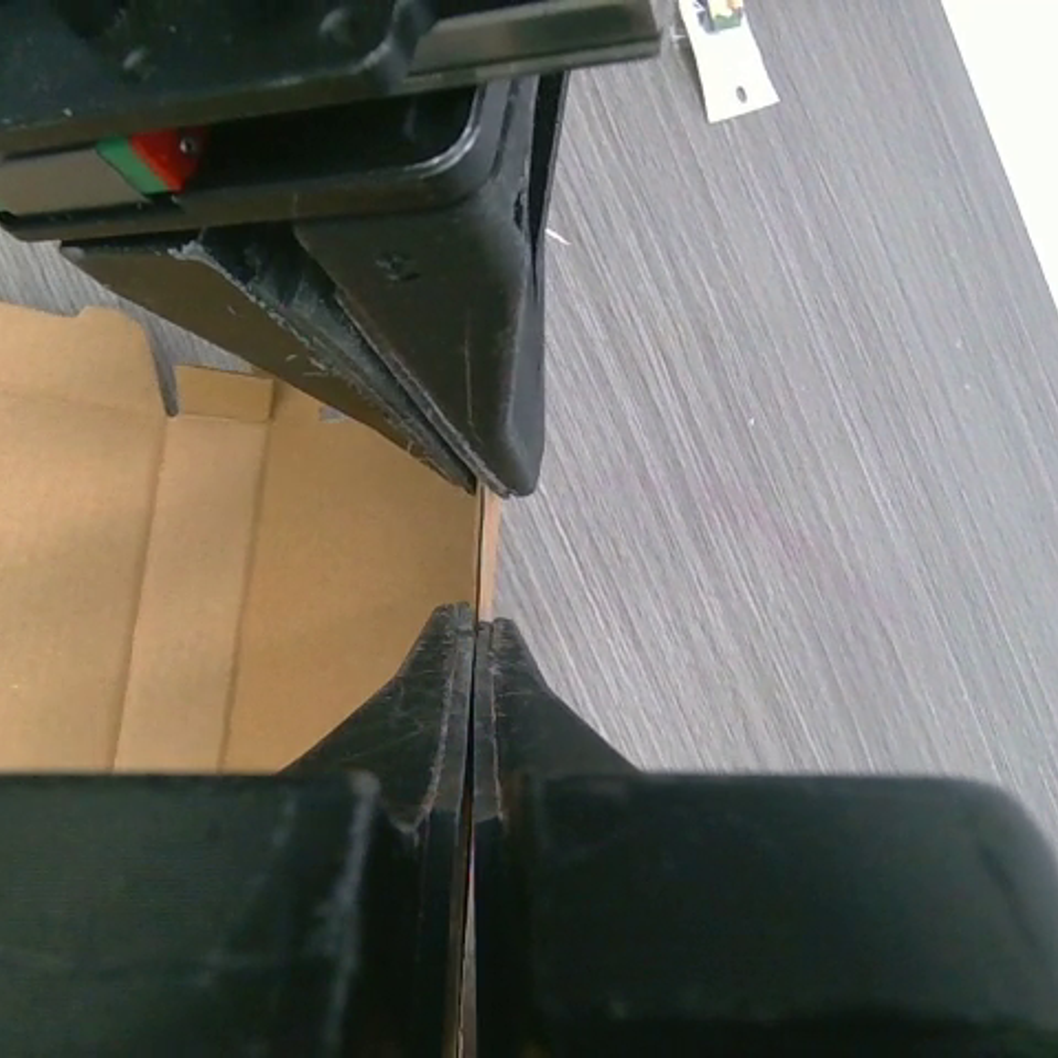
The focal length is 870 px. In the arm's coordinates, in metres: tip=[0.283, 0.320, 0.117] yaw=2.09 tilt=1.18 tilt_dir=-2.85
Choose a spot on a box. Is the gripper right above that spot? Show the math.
Box: at (47, 574)
Where the gripper would land: (395, 648)
Gap right in the image ≈ -0.064 m
Gap up in the image ≈ 0.018 m
Image right, in the arm's axes = (cos(yaw), sin(yaw)) = (cos(2.09), sin(2.09)) = (-0.496, 0.868)
Image up, in the arm's axes = (-sin(yaw), cos(yaw)) = (-0.868, -0.496)
Move = gap right * image right + gap up * image up = -0.064 * (-0.496, 0.868) + 0.018 * (-0.868, -0.496) = (0.016, -0.064) m
Goal = tip + move = (0.283, 0.320) + (0.016, -0.064) = (0.299, 0.256) m
Length of the move = sqrt(0.016^2 + (-0.064)^2) = 0.066 m
Lined up (within 0.02 m)? 0.066 >= 0.02, so no
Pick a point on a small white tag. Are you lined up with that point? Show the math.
Small white tag: at (737, 87)
Where the gripper would land: (395, 648)
Gap right in the image ≈ 0.170 m
Gap up in the image ≈ 0.251 m
Image right, in the arm's axes = (cos(yaw), sin(yaw)) = (cos(2.09), sin(2.09)) = (-0.496, 0.868)
Image up, in the arm's axes = (-sin(yaw), cos(yaw)) = (-0.868, -0.496)
Move = gap right * image right + gap up * image up = 0.170 * (-0.496, 0.868) + 0.251 * (-0.868, -0.496) = (-0.302, 0.023) m
Goal = tip + move = (0.283, 0.320) + (-0.302, 0.023) = (-0.019, 0.343) m
Length of the move = sqrt((-0.302)^2 + 0.023^2) = 0.303 m
Lined up (within 0.02 m)? 0.303 >= 0.02, so no
